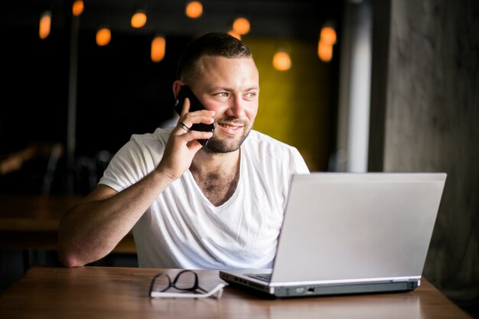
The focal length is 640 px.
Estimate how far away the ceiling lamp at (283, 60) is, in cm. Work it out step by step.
Edge pixels: (281, 50), (281, 71)
True size ≈ 24.5 cm
Apparent size = 71 - 50 = 21 px
Distance = focal length * true size / apparent size = 640 * 24.5 / 21 = 746.7 cm
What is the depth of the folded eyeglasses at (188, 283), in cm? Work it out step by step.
Edge pixels: (150, 284), (226, 284)
True size ≈ 19.1 cm
Apparent size = 226 - 150 = 76 px
Distance = focal length * true size / apparent size = 640 * 19.1 / 76 = 160.8 cm
